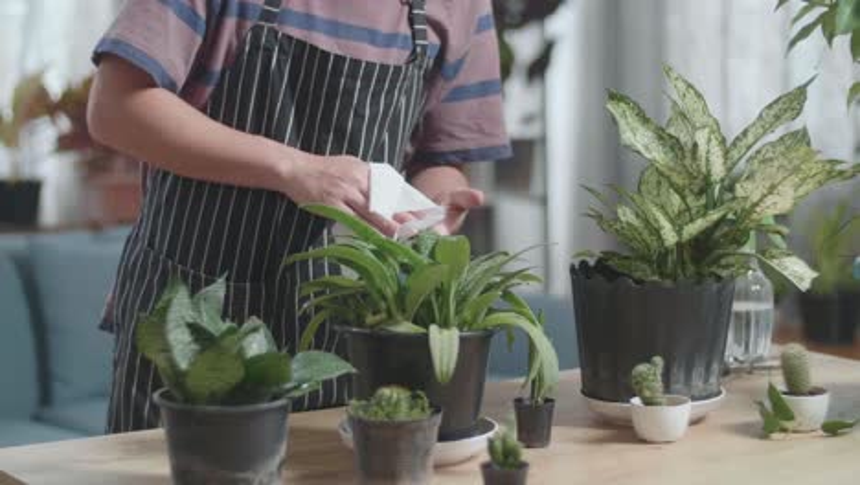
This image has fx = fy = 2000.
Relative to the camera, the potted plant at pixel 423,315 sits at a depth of 2.39 meters.
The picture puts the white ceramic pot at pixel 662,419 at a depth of 2.51 meters.
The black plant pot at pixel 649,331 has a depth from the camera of 2.60 meters.
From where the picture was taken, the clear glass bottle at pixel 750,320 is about 3.11 meters away.
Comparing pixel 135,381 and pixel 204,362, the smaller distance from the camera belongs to pixel 204,362.
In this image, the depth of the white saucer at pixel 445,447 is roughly 2.38 meters.
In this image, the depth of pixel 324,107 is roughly 3.00 meters.
